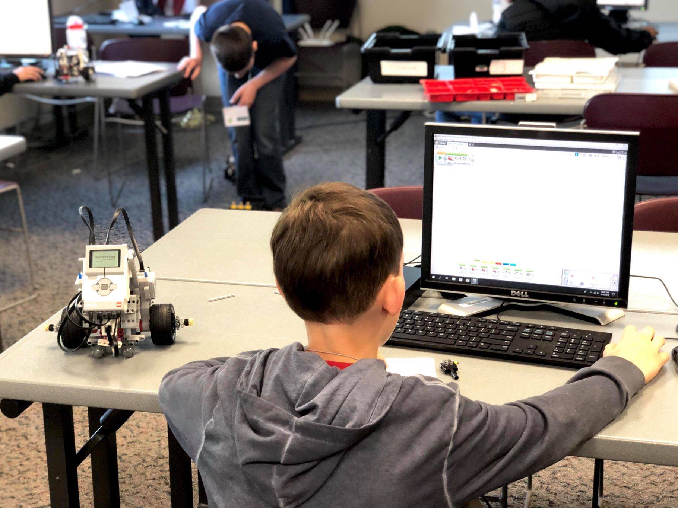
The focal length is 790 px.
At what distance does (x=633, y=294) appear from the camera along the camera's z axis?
4.97ft

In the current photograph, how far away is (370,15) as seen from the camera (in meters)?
6.66

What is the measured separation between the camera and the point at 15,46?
12.0 ft

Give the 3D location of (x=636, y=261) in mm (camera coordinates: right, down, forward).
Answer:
(618, 16, 1655)

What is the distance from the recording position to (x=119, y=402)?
1.20m

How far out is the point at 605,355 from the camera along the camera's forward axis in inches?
47.6

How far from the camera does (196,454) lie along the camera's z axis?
0.95 meters

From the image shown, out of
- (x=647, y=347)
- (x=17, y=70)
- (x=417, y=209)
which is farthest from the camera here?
(x=17, y=70)

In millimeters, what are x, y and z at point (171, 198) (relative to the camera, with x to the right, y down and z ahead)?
(-812, -272, 3850)

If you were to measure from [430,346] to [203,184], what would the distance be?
327 centimetres

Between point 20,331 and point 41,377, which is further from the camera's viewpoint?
point 20,331

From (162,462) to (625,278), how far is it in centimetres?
137

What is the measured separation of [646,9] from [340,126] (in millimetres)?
2256

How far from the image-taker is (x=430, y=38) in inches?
133

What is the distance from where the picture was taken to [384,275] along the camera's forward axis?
0.94 m

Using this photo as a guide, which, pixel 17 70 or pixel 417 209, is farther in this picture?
pixel 17 70

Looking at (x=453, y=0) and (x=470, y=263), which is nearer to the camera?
(x=470, y=263)

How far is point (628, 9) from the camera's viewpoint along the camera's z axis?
5190 millimetres

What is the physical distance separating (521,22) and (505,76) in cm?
94

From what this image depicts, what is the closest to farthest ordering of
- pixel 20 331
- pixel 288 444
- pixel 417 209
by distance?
pixel 288 444, pixel 417 209, pixel 20 331

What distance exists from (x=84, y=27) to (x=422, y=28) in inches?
123

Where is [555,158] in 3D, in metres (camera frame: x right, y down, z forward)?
(0.36, -0.16, 1.33)

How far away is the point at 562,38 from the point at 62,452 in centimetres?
357
